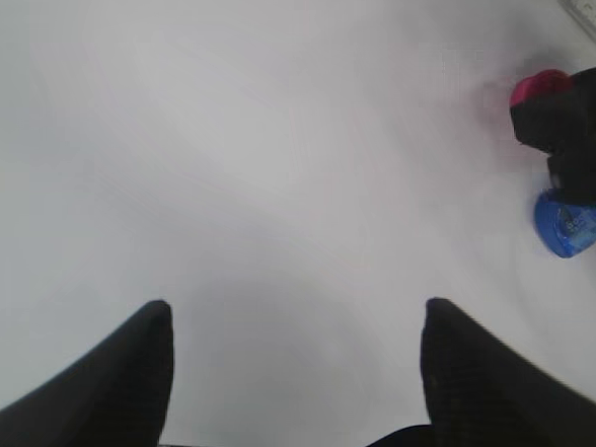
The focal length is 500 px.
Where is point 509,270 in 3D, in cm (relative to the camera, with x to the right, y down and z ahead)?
(13.1, 2.9, 31.6)

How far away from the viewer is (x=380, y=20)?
283 mm

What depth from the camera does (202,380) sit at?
28.6cm

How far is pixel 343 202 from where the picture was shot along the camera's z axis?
291 mm

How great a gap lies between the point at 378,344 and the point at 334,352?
2.7 centimetres

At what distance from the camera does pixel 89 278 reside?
26.8 cm

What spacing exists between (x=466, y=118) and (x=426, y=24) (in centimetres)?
6.0

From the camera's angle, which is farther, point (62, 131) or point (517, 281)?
point (517, 281)

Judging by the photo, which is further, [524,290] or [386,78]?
[524,290]

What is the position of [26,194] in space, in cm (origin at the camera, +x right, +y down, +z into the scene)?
(-14.1, -1.5, 25.8)

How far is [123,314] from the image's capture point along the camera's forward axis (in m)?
0.273

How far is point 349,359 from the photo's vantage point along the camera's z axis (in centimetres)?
30.1

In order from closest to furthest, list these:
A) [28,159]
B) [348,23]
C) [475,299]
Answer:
[28,159], [348,23], [475,299]

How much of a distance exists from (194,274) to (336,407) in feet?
0.383

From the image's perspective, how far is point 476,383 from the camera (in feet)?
0.300

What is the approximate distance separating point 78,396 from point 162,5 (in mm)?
234

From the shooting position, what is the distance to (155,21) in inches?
10.25

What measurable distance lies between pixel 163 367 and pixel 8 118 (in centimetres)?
20.3

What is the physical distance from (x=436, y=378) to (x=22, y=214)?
0.230 meters

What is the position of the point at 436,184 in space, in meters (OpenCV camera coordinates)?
(0.083, -0.023, 0.301)

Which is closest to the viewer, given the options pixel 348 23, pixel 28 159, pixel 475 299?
pixel 28 159

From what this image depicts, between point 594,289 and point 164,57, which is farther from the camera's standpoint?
point 594,289

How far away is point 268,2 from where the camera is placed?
270 millimetres
